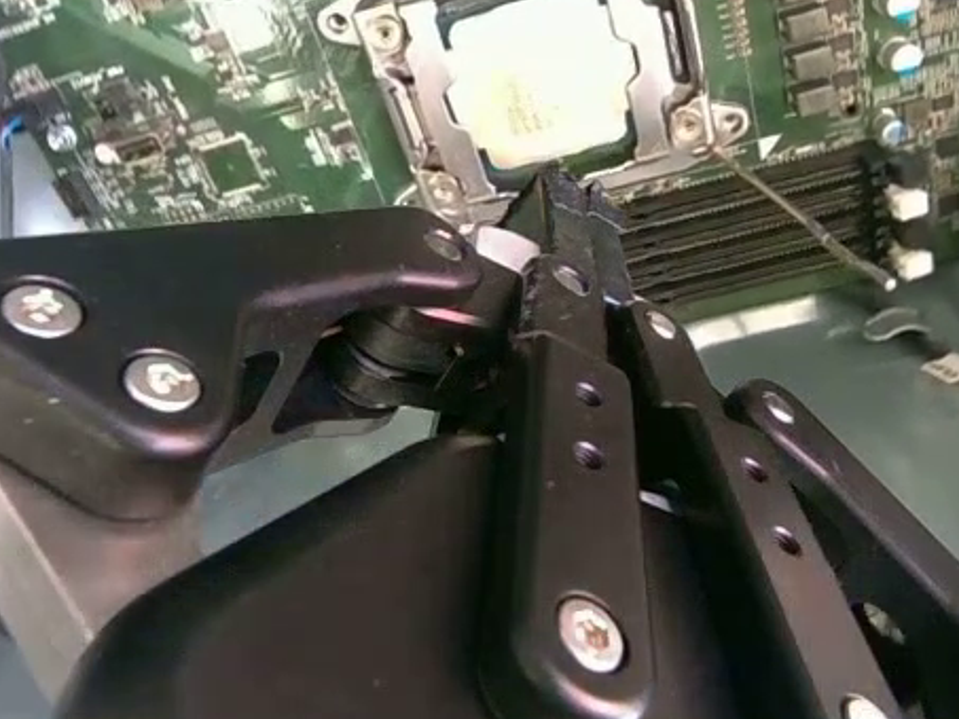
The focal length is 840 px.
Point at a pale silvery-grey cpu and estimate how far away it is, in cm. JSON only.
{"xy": [543, 85], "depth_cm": 21.8}
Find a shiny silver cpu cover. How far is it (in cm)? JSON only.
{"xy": [411, 102], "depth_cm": 22.3}
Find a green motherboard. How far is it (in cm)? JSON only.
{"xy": [85, 41], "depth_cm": 22.2}
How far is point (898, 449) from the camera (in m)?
0.207
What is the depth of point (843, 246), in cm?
24.7
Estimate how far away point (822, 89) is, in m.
0.219
